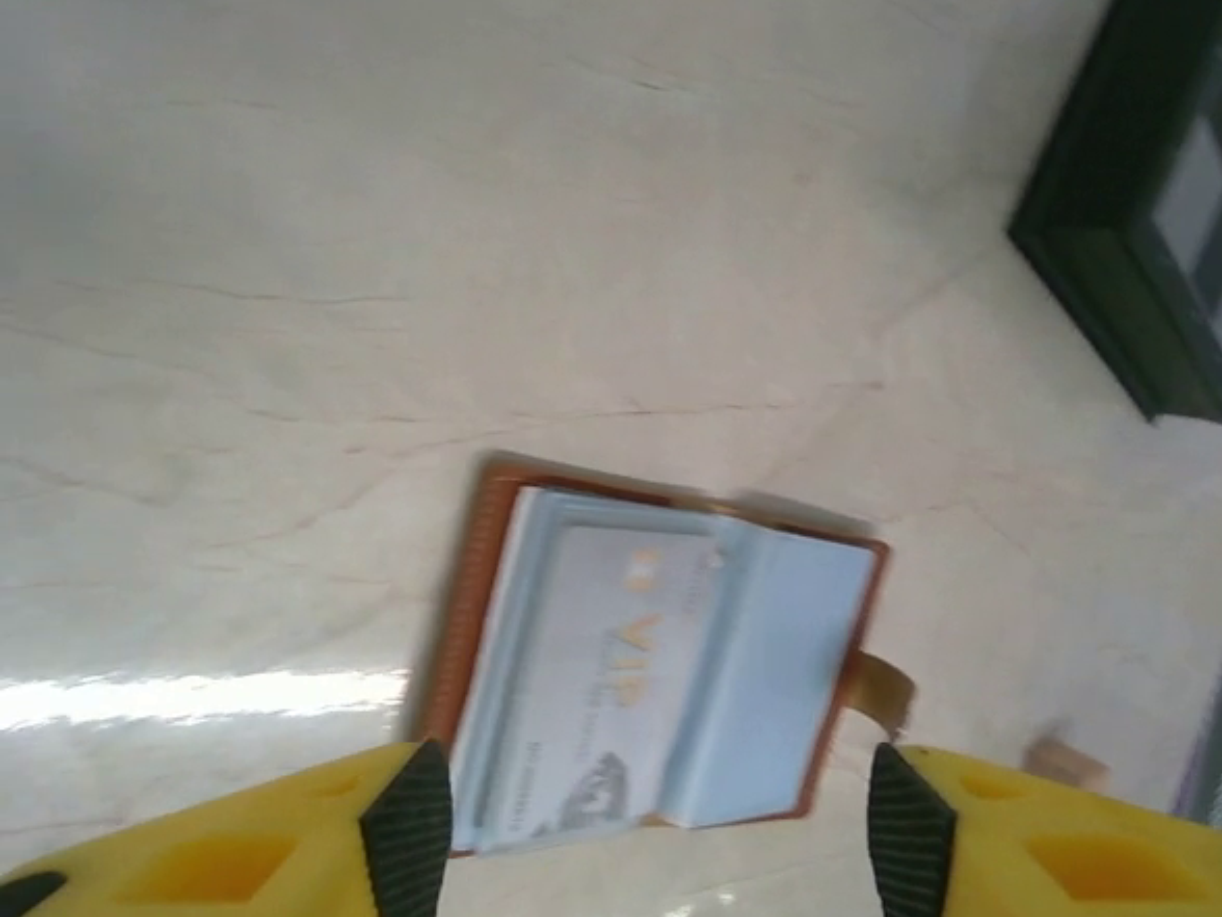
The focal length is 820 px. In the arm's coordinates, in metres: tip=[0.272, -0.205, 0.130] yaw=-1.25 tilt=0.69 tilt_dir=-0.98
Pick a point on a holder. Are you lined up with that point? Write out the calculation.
Holder: at (666, 687)
Where the gripper would land if lowered straight down: (334, 532)
Gap right in the picture ≈ 0.082 m
Gap up in the picture ≈ -0.062 m
Picture right, in the arm's axes = (cos(yaw), sin(yaw)) = (cos(-1.25), sin(-1.25)) = (0.315, -0.949)
Picture up, in the arm's axes = (-sin(yaw), cos(yaw)) = (0.949, 0.315)
Move = gap right · picture right + gap up · picture up = 0.082 · (0.315, -0.949) + (-0.062) · (0.949, 0.315) = (-0.033, -0.097) m
Goal = tip + move = (0.272, -0.205) + (-0.033, -0.097) = (0.239, -0.302) m
Distance to move = √((-0.033)² + (-0.097)²) = 0.102 m
Lined up (within 0.02 m)? 0.102 ≥ 0.02, so no
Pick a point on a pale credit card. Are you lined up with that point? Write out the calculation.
Pale credit card: at (585, 674)
Where the gripper would land if lowered straight down: (334, 532)
Gap right in the picture ≈ 0.055 m
Gap up in the picture ≈ -0.049 m
Picture right, in the arm's axes = (cos(yaw), sin(yaw)) = (cos(-1.25), sin(-1.25)) = (0.315, -0.949)
Picture up, in the arm's axes = (-sin(yaw), cos(yaw)) = (0.949, 0.315)
Move = gap right · picture right + gap up · picture up = 0.055 · (0.315, -0.949) + (-0.049) · (0.949, 0.315) = (-0.029, -0.068) m
Goal = tip + move = (0.272, -0.205) + (-0.029, -0.068) = (0.243, -0.273) m
Distance to move = √((-0.029)² + (-0.068)²) = 0.074 m
Lined up (within 0.02 m)? 0.074 ≥ 0.02, so no
